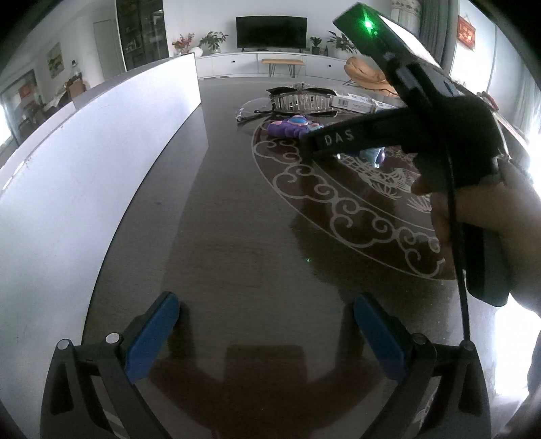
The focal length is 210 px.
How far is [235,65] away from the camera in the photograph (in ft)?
6.547

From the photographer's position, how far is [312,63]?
1.764 meters

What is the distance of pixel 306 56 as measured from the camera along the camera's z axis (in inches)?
67.45

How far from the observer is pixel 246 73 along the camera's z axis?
6.772 ft
